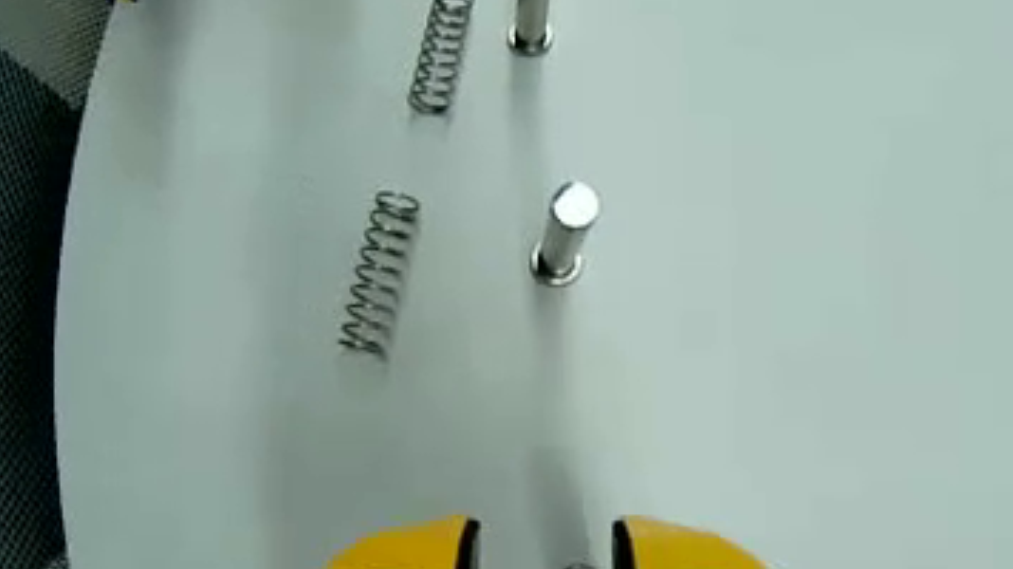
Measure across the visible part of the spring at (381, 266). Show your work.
True size ~ 5.5 cm
Edge pixels: (361, 352), (398, 194)
Size in pixels = sqrt((398 - 361)**2 + (352 - 194)**2) = 162 px
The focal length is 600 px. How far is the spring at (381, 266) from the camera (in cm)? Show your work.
Distance from the camera = focal length * true size / size in pixels = 600 * 5.5 / 162 = 20.4 cm
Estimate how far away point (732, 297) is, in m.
0.203
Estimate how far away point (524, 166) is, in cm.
21.0
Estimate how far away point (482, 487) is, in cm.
17.9
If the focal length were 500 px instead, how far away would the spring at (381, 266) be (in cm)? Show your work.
Distance from the camera = focal length * true size / size in pixels = 500 * 5.5 / 162 = 17.0 cm
